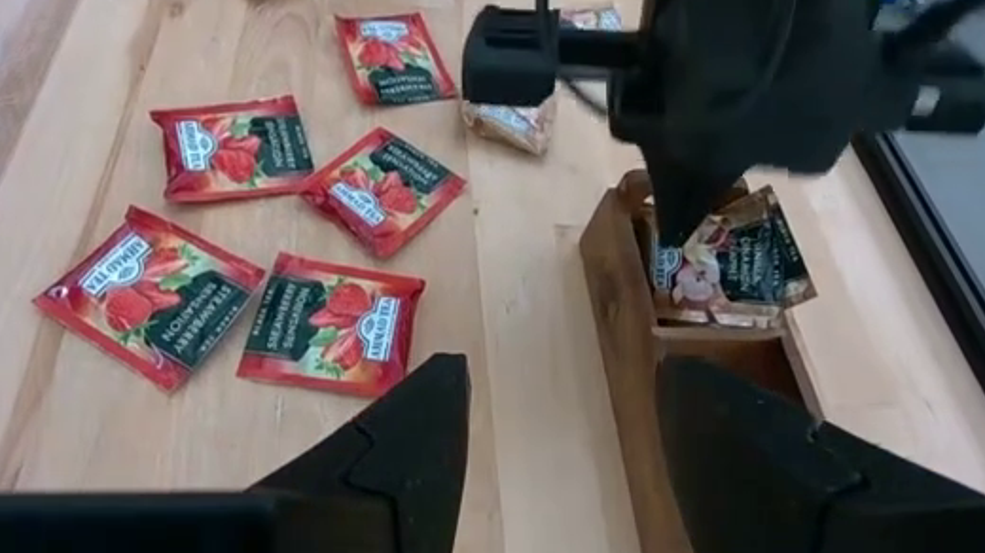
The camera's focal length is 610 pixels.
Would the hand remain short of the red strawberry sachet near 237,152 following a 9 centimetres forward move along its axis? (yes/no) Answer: yes
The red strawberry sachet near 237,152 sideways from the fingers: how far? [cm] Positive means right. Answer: -15.2
